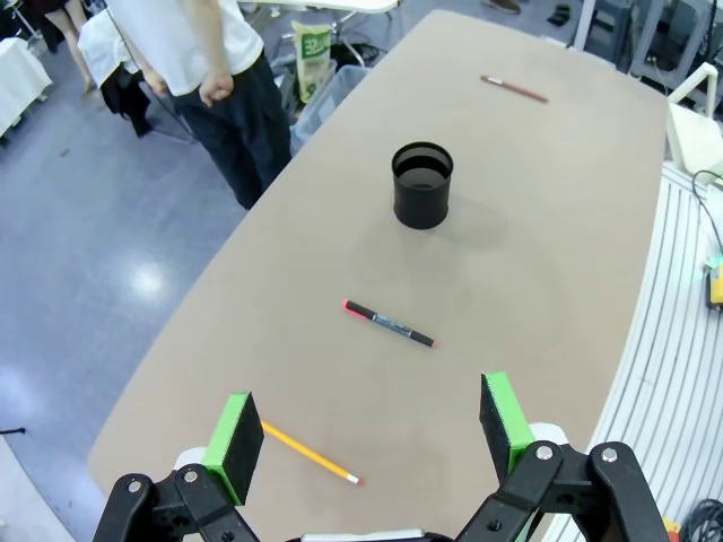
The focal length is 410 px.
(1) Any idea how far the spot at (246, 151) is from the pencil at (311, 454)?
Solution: Approx. 1.202 m
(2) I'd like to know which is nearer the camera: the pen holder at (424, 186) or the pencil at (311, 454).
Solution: The pencil
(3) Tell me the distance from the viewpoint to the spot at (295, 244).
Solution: Approx. 0.610 m
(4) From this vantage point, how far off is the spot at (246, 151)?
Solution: Approx. 1.396 m
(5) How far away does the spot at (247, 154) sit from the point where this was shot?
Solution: Approx. 1.407 m
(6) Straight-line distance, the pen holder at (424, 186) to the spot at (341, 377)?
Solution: Approx. 0.285 m
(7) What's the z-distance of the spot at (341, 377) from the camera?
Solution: Approx. 0.520 m
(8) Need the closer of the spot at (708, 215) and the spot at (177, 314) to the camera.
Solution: The spot at (177, 314)
